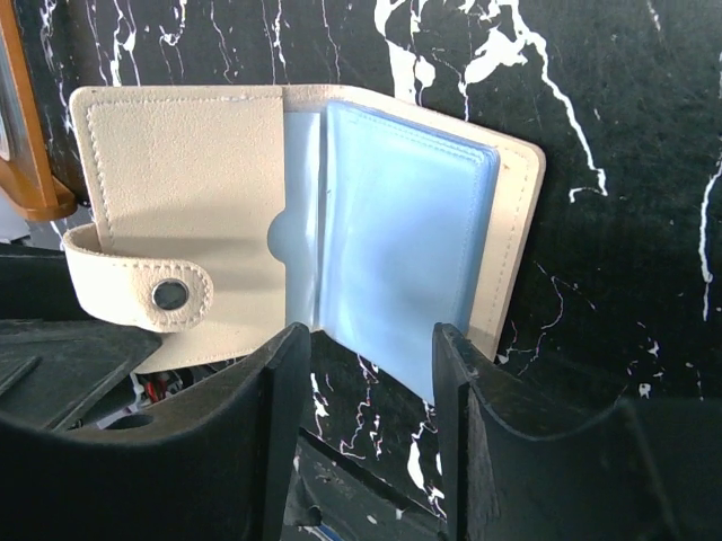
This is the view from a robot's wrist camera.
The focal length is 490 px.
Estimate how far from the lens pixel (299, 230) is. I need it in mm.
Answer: 182 mm
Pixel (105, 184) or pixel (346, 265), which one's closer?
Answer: pixel (105, 184)
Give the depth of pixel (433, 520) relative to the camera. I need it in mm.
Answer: 224 mm
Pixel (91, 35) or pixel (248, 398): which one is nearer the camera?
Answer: pixel (248, 398)
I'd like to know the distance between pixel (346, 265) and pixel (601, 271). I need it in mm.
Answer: 92 mm
